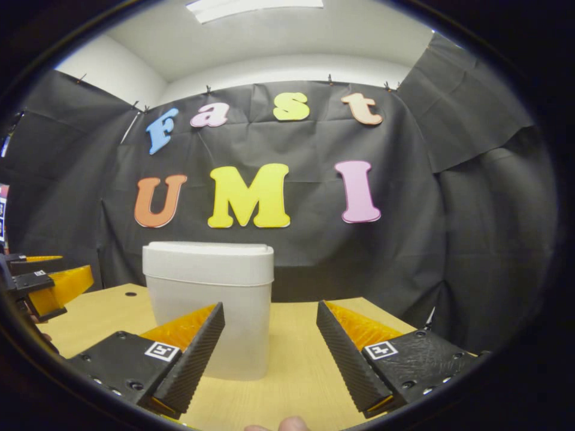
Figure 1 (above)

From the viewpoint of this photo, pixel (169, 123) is 898 mm away.
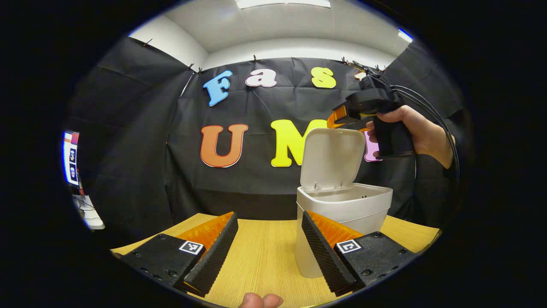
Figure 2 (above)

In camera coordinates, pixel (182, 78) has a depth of 668 mm.
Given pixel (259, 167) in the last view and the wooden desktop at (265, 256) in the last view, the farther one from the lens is pixel (259, 167) in the last view.
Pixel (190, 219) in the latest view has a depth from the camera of 528 mm.
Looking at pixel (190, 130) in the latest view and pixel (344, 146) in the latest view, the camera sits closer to pixel (344, 146) in the latest view.
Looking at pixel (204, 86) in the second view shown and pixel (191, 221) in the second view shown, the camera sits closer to pixel (191, 221) in the second view shown.
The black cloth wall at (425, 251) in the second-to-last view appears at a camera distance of 687 mm.
